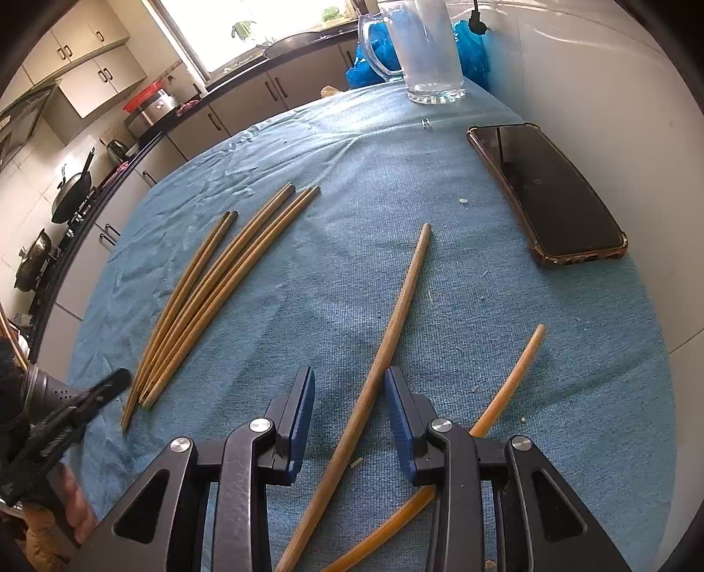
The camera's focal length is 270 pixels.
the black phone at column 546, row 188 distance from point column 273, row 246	212 mm.
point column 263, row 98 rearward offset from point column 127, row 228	621 mm.
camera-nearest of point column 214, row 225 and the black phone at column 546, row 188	The black phone at column 546, row 188.
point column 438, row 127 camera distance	221 mm.
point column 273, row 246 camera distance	204 mm.
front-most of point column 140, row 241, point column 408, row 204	Point column 408, row 204.
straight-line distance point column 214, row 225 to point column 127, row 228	362 mm.
